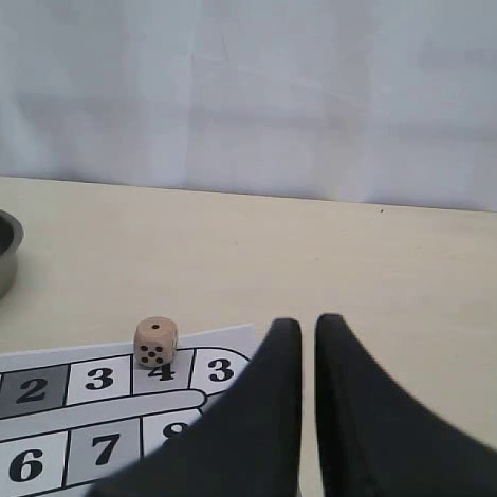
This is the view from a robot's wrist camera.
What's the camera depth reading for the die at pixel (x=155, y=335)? 40.4 centimetres
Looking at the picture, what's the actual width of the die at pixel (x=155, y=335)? 3.1 centimetres
